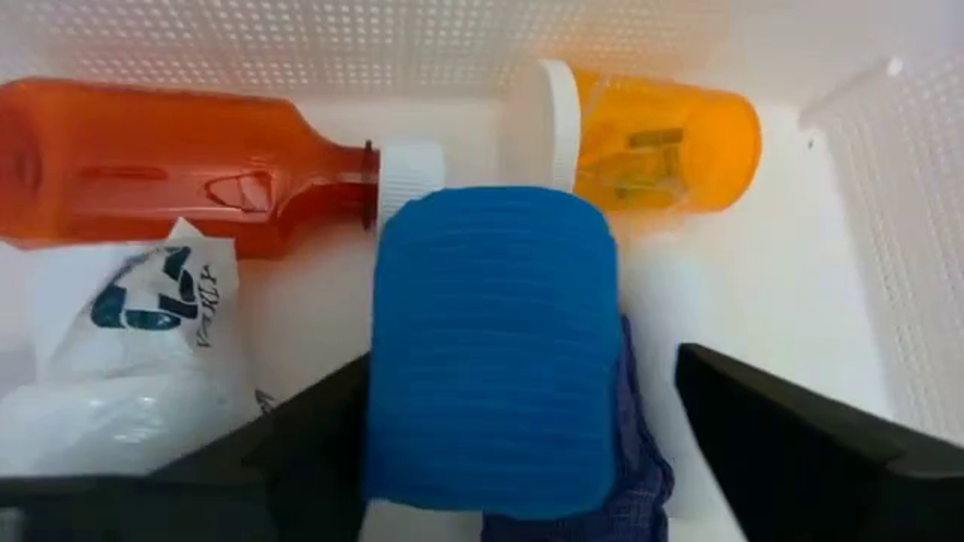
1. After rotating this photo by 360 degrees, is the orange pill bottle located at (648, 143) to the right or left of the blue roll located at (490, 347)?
right
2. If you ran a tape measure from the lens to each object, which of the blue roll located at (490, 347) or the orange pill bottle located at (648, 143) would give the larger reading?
the orange pill bottle
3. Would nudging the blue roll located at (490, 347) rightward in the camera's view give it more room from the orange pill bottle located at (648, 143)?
no
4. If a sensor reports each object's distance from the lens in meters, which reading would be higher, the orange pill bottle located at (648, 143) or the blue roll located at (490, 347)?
the orange pill bottle
